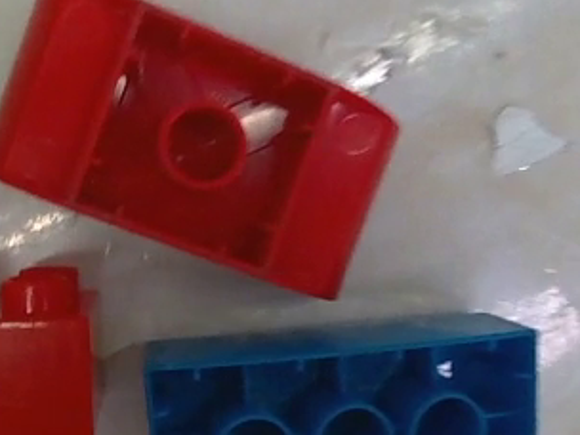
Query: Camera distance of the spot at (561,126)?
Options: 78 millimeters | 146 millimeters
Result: 146 millimeters
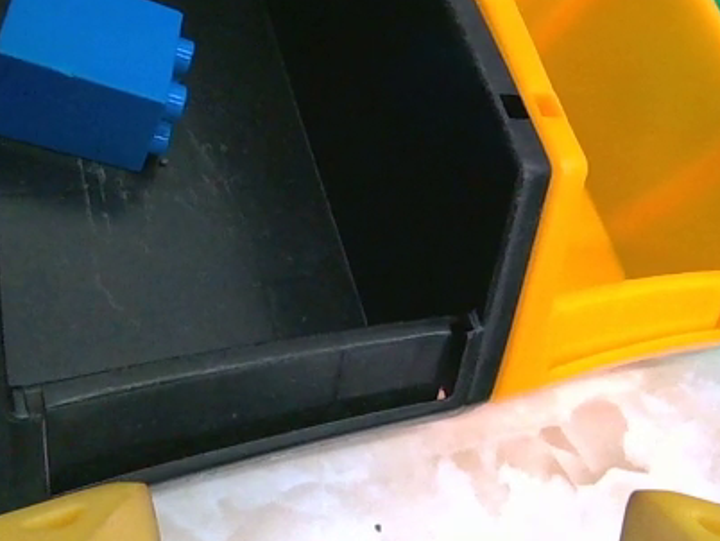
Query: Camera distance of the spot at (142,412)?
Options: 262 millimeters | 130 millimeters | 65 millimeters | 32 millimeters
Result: 130 millimeters
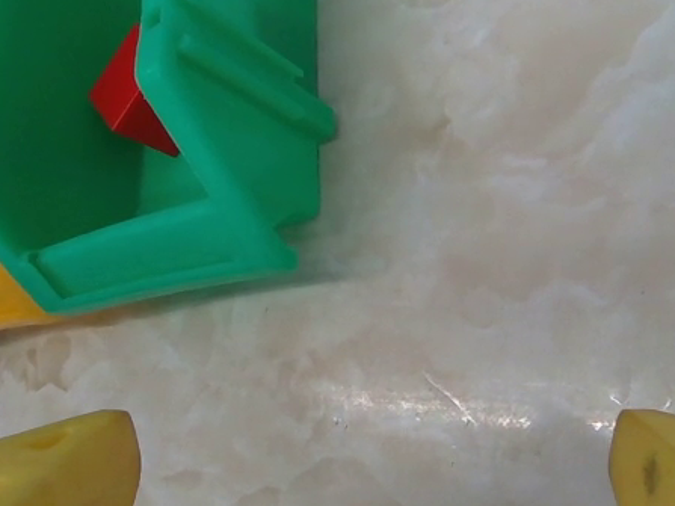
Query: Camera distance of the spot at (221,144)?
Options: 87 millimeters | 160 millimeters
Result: 160 millimeters
